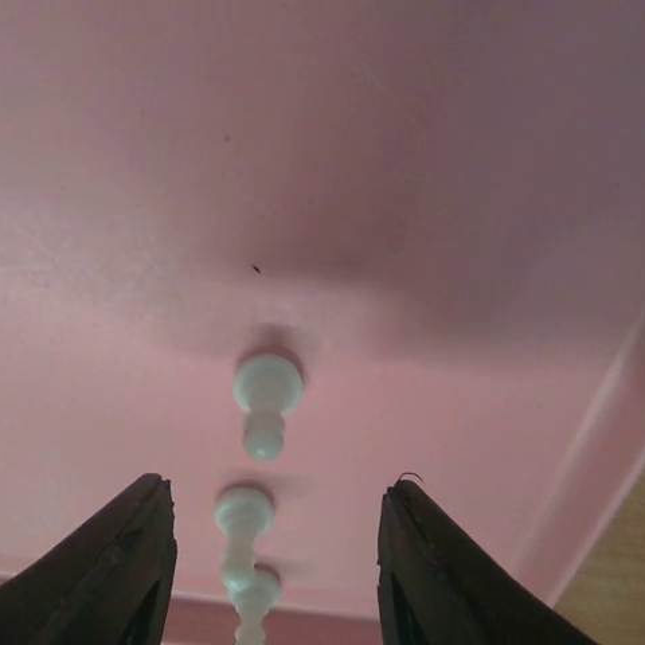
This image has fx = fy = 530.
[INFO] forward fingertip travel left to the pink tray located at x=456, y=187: 3 centimeters.
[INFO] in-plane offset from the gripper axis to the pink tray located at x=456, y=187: Right 3 centimeters and up 5 centimeters.
